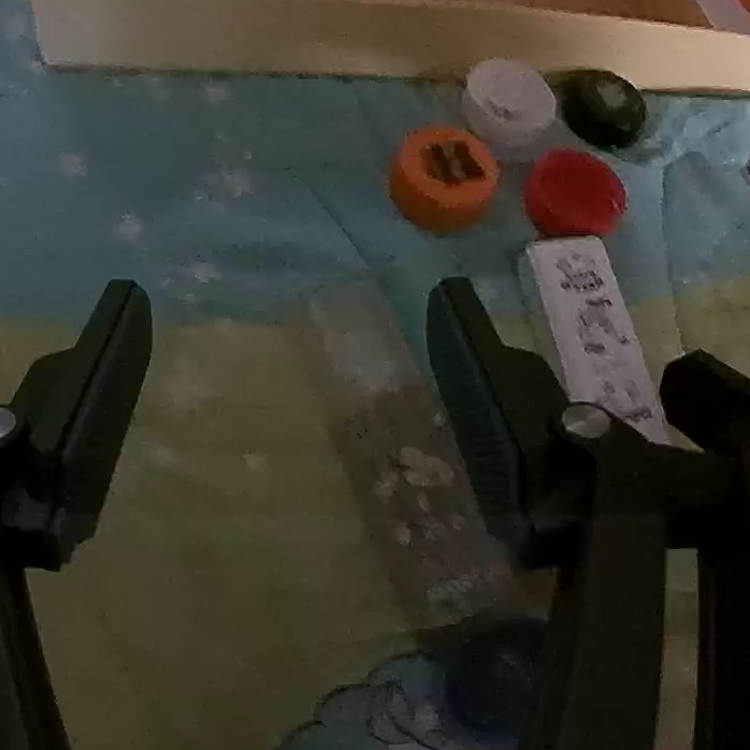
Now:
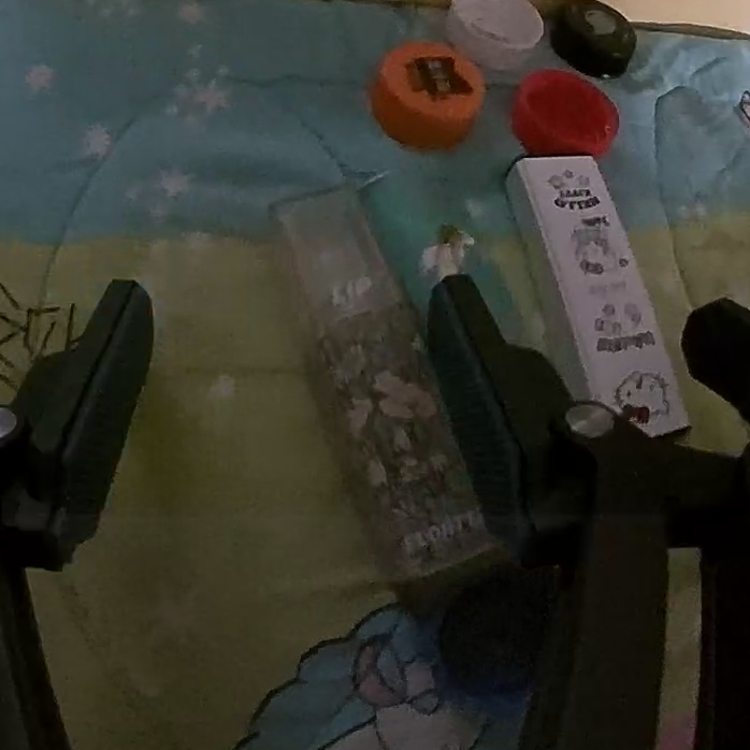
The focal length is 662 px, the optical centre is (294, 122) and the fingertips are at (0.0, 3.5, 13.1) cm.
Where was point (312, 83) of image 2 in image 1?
[333, 167]
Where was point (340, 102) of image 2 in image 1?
[360, 186]
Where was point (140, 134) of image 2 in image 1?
[170, 221]
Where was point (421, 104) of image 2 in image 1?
[437, 191]
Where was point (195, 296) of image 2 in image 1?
[226, 378]
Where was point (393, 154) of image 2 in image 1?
[411, 237]
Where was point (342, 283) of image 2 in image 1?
[366, 364]
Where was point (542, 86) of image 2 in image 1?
[553, 167]
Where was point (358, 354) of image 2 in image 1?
[384, 430]
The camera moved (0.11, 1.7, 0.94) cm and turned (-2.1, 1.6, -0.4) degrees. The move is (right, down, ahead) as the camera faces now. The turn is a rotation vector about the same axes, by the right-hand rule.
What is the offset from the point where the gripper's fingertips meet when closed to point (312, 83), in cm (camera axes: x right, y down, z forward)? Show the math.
Same point in image 1: (333, 167)
Lens distortion: small
Corrected for the turn = (333, 167) rotated by (2.1, -1.6, 0.4) degrees = (314, 143)
Parallax in y = 143 − 83 = 60 px
Pixels from centre = 143 − 122 = 21 px
Depth = (focal length × move down − pixels from centre × move ahead) ÷ parallax = (662 × 1.7 − 21 × 0.94) ÷ 60 = (1125.4 − 19.74) ÷ 60 = 1105.66 ÷ 60 = 18.4 cm
Right of the camera = (x − centre x) × depth ÷ focal length = (312 − 294) × 18.4 ÷ 662 = 0.5 cm
Down from the camera = (y − centre y) × depth ÷ focal length = (83 − 122) × 18.4 ÷ 662 = -1.1 cm
From the fingertips = (right, down, depth) − fingertips = (0.5, -1.1, 18.4) − (0.0, 3.5, 13.1) = (0.5, -4.6, 5.3) cm
Is that point where the fingertips would close? no
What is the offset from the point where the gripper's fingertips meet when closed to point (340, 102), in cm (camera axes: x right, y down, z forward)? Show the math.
Same point in image 1: (360, 186)
Lens distortion: small
Corrected for the turn = (360, 186) rotated by (2.1, -1.6, 0.4) degrees = (341, 162)
Parallax in y = 162 − 102 = 60 px
Pixels from centre = 162 − 122 = 40 px
Depth = (focal length × move down − pixels from centre × move ahead) ÷ parallax = (662 × 1.7 − 40 × 0.94) ÷ 60 = (1125.4 − 37.6) ÷ 60 = 1087.8 ÷ 60 = 18.1 cm
Right of the camera = (x − centre x) × depth ÷ focal length = (340 − 294) × 18.1 ÷ 662 = 1.3 cm
Down from the camera = (y − centre y) × depth ÷ focal length = (102 − 122) × 18.1 ÷ 662 = -0.5 cm
From the fingertips = (right, down, depth) − fingertips = (1.3, -0.5, 18.1) − (0.0, 3.5, 13.1) = (1.3, -4.0, 5.0) cm
Is that point where the fingertips would close? no
